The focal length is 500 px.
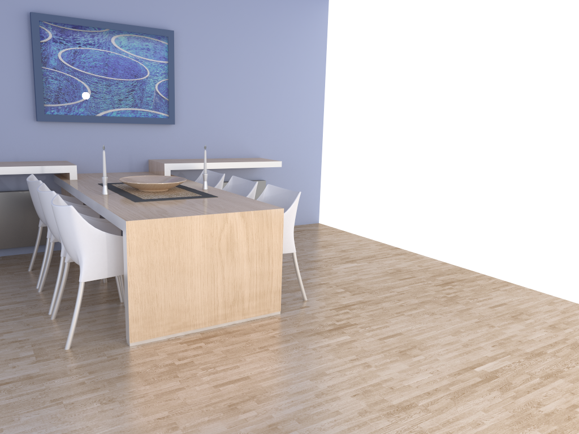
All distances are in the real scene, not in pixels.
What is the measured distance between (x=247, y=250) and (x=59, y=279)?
1.24m

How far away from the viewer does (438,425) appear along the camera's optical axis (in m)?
2.17

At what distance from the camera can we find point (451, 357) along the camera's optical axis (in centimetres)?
280

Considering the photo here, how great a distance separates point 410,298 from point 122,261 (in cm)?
207

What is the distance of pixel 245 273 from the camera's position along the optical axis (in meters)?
3.14

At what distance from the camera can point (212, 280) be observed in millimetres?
3025

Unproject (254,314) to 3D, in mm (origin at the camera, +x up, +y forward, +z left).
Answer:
(-630, 3236, 228)

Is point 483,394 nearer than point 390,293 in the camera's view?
Yes

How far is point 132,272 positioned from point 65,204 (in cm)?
70

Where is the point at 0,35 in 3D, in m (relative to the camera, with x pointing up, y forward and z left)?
(1.51, 4.17, 2.40)

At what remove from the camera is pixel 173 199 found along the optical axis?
3410 mm

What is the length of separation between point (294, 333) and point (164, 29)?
3389 millimetres

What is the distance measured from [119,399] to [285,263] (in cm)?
242

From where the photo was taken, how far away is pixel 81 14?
4.48 metres

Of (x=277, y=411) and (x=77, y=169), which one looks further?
(x=77, y=169)

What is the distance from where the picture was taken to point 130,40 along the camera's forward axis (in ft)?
15.4

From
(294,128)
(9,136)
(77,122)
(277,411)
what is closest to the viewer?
(277,411)

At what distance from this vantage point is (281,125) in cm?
583

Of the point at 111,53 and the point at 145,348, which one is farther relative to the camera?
the point at 111,53

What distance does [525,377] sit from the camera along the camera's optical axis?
2608mm

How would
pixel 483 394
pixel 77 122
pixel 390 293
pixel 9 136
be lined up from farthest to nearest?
pixel 77 122 → pixel 9 136 → pixel 390 293 → pixel 483 394

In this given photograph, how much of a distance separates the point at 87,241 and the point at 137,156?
2.39 meters

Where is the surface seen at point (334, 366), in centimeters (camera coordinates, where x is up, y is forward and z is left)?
(-79, 266, -24)
